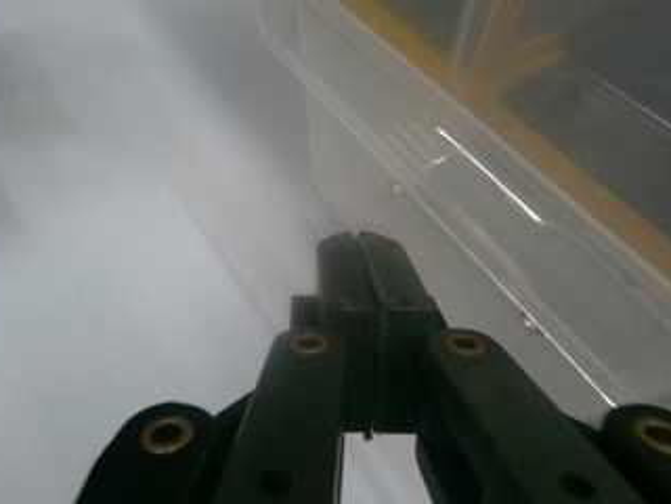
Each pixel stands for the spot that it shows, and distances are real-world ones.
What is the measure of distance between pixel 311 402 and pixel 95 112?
0.716ft

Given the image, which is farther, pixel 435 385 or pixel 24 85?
pixel 24 85

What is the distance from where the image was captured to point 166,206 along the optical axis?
7.67 inches

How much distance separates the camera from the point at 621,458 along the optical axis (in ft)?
0.19

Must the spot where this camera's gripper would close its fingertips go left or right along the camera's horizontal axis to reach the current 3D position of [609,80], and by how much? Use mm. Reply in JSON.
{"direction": "right", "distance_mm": 88}

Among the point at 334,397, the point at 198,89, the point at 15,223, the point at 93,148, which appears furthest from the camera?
the point at 198,89

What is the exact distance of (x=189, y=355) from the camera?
16.3cm

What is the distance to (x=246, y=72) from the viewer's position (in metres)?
0.24

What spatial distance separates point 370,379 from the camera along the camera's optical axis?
8.4cm

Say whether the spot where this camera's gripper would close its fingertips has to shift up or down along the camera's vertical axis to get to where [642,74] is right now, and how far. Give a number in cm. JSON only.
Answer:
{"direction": "up", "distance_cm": 6.5}

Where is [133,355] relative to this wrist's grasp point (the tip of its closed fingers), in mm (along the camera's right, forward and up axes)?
(-77, 49, -29)

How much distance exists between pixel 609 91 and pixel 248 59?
17.1cm

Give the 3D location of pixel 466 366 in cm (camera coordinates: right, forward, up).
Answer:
(2.0, 7.0, -1.7)

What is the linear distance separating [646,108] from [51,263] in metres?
0.22

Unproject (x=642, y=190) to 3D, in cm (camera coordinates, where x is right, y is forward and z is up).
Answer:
(10.2, 15.6, 2.1)

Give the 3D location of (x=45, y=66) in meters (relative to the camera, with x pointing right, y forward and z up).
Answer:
(-0.158, 0.237, 0.101)

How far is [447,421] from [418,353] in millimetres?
15

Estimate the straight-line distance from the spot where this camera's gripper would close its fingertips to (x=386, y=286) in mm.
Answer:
26

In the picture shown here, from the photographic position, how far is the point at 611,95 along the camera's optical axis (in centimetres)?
15.7

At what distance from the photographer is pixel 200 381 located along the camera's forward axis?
6.24 inches

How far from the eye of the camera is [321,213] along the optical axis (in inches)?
7.68

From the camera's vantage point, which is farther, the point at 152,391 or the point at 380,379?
the point at 152,391

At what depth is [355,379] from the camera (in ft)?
0.27

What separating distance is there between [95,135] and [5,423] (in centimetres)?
13.2

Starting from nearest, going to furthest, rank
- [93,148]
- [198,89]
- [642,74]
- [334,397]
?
[334,397] < [642,74] < [93,148] < [198,89]

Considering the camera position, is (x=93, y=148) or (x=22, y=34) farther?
(x=22, y=34)

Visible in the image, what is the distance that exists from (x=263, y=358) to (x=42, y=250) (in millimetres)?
104
